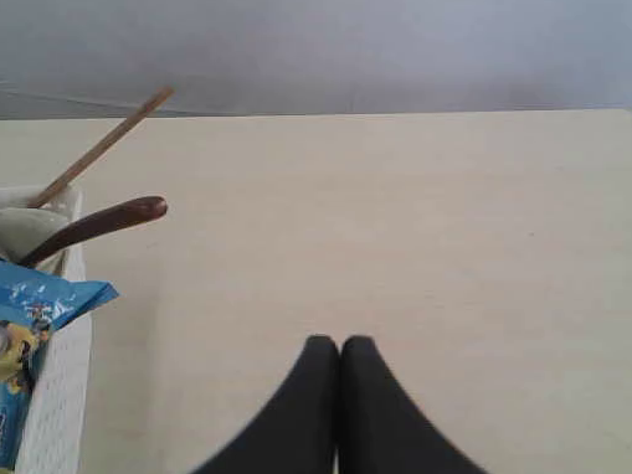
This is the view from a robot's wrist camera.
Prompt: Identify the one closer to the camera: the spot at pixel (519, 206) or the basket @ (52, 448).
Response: basket @ (52, 448)

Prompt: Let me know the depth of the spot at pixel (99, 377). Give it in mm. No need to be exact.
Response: 360

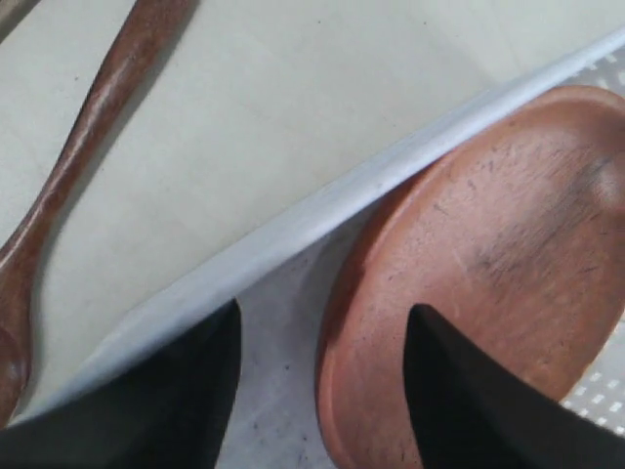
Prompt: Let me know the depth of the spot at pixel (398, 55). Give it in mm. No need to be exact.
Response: 196

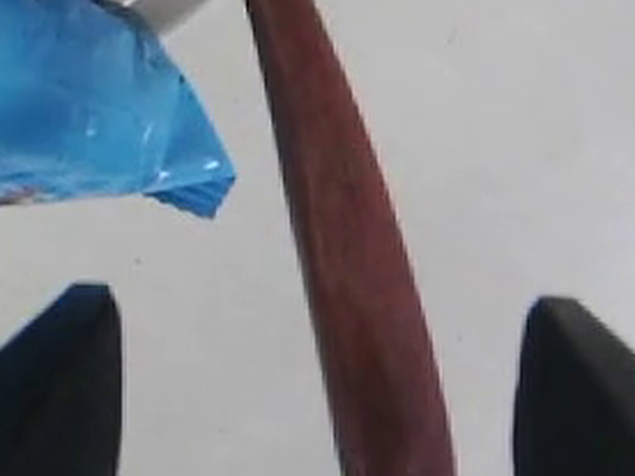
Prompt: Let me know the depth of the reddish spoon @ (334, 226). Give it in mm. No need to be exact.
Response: 141

